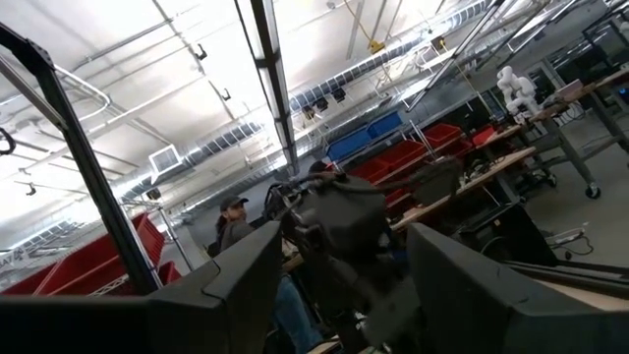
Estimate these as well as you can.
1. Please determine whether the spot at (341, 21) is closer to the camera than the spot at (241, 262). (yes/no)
No
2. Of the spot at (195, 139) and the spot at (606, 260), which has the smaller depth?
The spot at (606, 260)
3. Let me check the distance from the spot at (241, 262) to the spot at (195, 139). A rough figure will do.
Approximately 4.5 m
